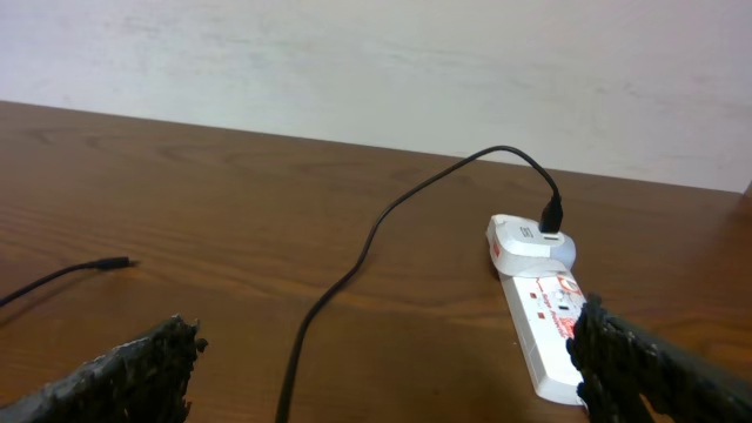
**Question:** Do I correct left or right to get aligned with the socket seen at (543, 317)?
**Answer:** right

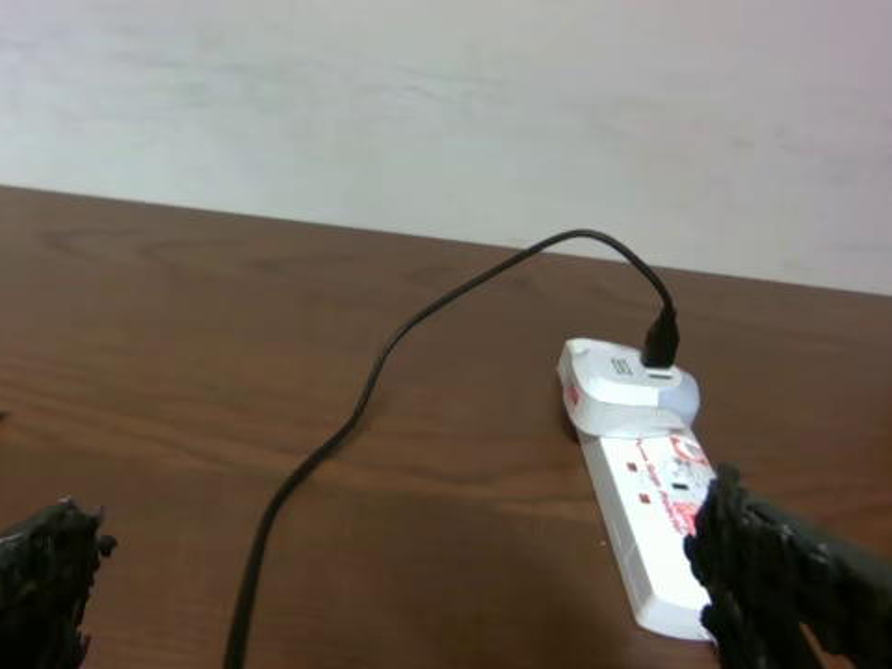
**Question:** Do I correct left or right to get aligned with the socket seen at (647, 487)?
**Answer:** right

